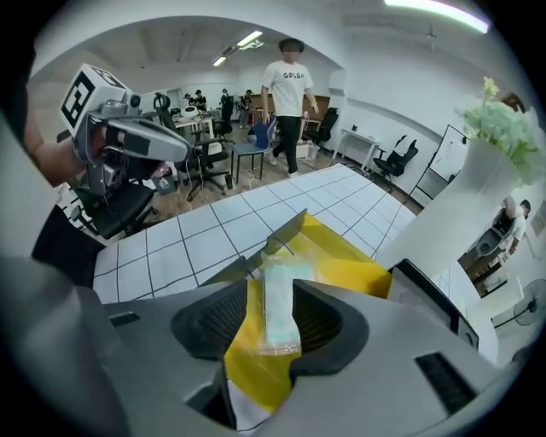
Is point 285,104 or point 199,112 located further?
point 199,112

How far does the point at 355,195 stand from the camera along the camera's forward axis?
32.8cm

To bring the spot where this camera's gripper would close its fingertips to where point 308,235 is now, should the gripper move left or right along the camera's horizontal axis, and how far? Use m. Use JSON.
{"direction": "right", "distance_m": 0.066}

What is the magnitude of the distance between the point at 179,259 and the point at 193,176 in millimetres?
1599

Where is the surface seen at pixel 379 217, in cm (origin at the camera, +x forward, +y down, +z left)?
(27.4, 0.3, -27.6)

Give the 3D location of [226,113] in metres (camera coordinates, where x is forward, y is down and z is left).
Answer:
(2.245, -2.211, 0.960)

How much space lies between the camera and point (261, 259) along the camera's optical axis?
0.544ft

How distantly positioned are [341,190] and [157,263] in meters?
0.444

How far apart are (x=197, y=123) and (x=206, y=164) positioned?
1.222 m

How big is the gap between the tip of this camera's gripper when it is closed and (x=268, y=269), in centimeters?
5.8

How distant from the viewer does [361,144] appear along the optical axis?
2.362m

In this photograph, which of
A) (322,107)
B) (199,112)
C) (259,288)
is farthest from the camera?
(322,107)

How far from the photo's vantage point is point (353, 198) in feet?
1.044

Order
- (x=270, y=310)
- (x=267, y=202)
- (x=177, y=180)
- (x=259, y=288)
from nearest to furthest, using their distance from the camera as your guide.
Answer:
(x=270, y=310) < (x=259, y=288) < (x=267, y=202) < (x=177, y=180)

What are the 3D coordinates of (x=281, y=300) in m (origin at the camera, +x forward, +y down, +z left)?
(0.133, 0.098, -0.012)

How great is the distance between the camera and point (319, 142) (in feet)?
9.842

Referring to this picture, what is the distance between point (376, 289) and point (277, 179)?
182.0cm

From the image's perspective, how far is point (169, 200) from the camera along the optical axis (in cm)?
133.2

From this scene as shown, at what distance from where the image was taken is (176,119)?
1.548 meters

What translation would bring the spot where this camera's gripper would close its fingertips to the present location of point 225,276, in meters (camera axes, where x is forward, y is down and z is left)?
(0.024, 0.014, 0.044)

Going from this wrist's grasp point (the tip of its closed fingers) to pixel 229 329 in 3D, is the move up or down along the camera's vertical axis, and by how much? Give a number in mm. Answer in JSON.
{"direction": "down", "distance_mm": 28}

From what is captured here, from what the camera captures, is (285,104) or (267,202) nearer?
(267,202)

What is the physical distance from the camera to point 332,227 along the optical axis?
239 mm

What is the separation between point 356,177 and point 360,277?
398 mm

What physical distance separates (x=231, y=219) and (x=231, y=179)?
4.735 feet

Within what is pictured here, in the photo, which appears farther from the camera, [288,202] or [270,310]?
[288,202]

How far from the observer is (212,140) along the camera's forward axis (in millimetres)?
1041
